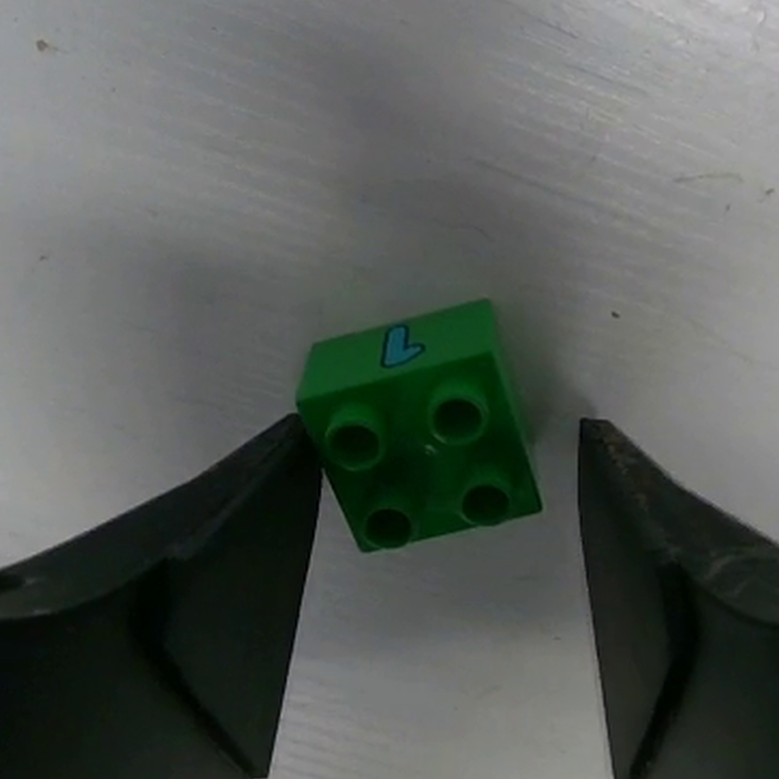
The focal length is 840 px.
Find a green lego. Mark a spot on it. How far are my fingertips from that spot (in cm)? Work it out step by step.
Where the fingertips would meet: pixel (445, 436), depth ≈ 14.9 cm
Green lego: pixel (409, 407), depth ≈ 12.8 cm
Forward = object depth - fingertip depth = 12.8 - 14.9 = -2.1 cm
Right of the fingertips ≈ -0.5 cm
Down from the fingertips ≈ -0.7 cm
Total distance = √(forward² + right² + down²) = √((-2.1)² + (-0.5)² + (-0.7)²) = 2.3 cm
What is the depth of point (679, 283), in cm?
14.0
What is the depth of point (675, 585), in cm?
7.7
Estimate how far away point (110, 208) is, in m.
0.133
